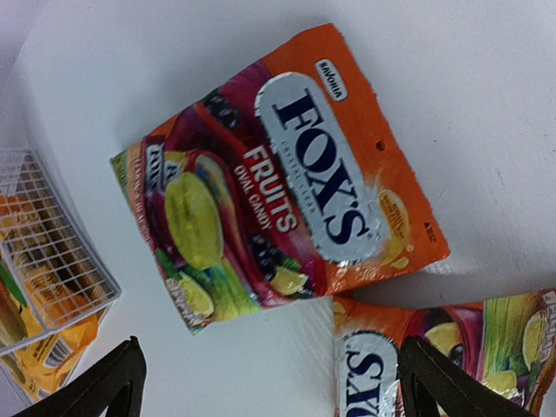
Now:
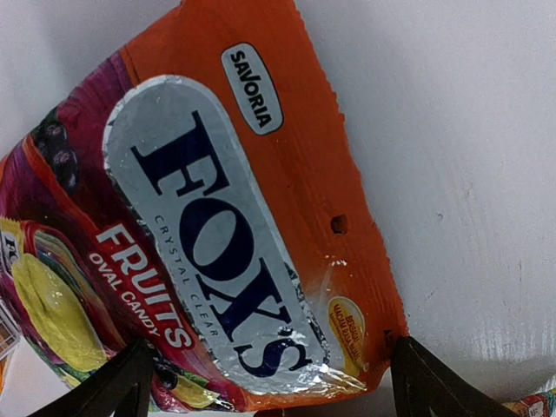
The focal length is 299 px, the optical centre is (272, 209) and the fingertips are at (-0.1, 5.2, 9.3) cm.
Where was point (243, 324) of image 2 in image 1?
[330, 200]
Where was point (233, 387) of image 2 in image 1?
[319, 262]
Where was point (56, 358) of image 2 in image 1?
[180, 260]
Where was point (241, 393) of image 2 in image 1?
[324, 269]
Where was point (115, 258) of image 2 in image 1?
[253, 169]
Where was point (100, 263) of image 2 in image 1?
[241, 173]
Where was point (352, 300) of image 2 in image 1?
[395, 192]
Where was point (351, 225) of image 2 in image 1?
[387, 147]
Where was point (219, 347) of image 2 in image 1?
[315, 222]
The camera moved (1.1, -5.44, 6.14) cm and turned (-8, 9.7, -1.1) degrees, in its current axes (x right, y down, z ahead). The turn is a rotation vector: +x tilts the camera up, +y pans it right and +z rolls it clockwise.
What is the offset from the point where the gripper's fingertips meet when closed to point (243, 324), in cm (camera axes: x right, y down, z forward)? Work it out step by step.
Same point in image 1: (330, 200)
Lens distortion: small
Corrected for the turn = (330, 200) rotated by (8, -9.7, 1.1) degrees = (280, 159)
Shift in y = 159 − 324 = -165 px
Pixels from centre = 159 − 209 = -50 px
Depth = (focal length × move down − pixels from centre × move ahead) ÷ shift = (299 × (-5.44) − (-50) × 6.14) ÷ (-165) = (-1626.56 − (-307)) ÷ (-165) = -1319.56 ÷ (-165) = 8.0 cm
Right of the camera ≈ -0.8 cm
Down from the camera ≈ 3.3 cm
From the fingertips = (right, down, depth) − fingertips = (-0.8, 3.3, 8.0) − (-0.1, 5.2, 9.3) = (-0.7, -1.9, -1.3) cm
Would closing now pinch that exact spot? no
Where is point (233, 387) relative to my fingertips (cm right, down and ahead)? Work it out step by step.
Same point in image 1: (319, 262)
Lens distortion: too large to triangulate
Depth ≈ 8.4 cm
Right of the camera ≈ -1.2 cm
Down from the camera ≈ 5.7 cm
From the fingertips = (right, down, depth) − fingertips = (-1.2, 5.7, 8.4) − (-0.1, 5.2, 9.3) = (-1.1, 0.5, -0.9) cm
Would closing now pinch that exact spot? yes
